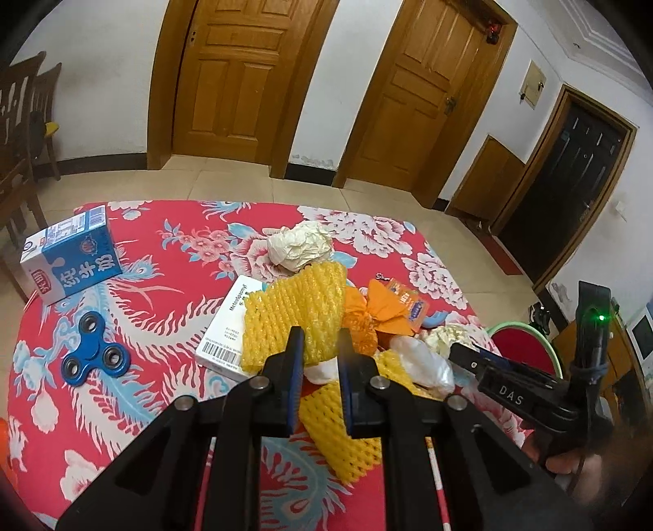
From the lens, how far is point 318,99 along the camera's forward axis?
50.30 inches

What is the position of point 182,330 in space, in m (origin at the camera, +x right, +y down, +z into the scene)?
(-0.120, 0.051, 0.185)

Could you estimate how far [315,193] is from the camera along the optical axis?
1.61 m

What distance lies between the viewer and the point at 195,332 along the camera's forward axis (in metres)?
0.19

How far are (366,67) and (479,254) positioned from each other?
164.5cm

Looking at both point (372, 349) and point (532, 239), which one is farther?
point (532, 239)

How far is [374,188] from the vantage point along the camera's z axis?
1.99 meters

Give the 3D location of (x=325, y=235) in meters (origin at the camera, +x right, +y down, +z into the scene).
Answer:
(0.002, -0.035, 0.258)

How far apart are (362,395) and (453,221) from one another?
2382 millimetres

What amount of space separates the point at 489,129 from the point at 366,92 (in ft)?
3.86

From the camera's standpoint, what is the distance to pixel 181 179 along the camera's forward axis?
1323mm

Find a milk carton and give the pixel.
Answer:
(72, 255)

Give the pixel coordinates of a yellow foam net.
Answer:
(296, 310)

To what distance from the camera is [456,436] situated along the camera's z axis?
0.160 ft

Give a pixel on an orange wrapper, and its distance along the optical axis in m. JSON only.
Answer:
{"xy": [380, 315], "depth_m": 0.189}

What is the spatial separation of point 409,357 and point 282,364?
0.14 m

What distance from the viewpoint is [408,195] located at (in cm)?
215.2

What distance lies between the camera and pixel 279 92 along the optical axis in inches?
52.81

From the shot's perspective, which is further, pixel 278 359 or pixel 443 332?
pixel 443 332

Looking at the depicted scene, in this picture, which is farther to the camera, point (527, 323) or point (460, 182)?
point (460, 182)
